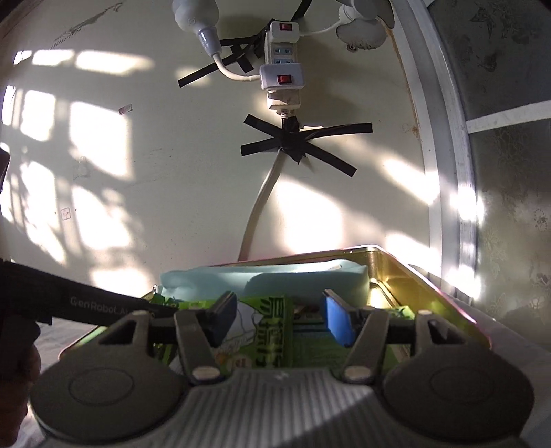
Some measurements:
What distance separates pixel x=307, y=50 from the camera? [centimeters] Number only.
38.5
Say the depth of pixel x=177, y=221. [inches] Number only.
16.9
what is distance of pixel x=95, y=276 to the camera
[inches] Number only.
17.3
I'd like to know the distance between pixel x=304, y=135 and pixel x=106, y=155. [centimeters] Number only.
38.4
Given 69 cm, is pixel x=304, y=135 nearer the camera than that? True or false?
True.
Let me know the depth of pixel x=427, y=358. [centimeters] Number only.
5.6
